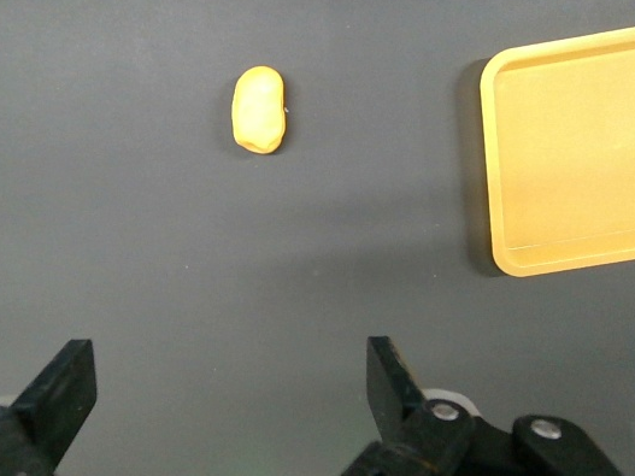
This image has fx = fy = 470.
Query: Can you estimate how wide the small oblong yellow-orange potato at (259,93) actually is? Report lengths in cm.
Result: 5.6 centimetres
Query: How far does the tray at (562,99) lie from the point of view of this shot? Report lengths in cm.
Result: 53.2 centimetres
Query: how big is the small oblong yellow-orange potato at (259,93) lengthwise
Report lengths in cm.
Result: 9.2 centimetres
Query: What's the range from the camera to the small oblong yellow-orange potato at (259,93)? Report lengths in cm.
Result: 49.7 centimetres
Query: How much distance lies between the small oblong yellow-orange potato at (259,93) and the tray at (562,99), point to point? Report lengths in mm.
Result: 349 millimetres
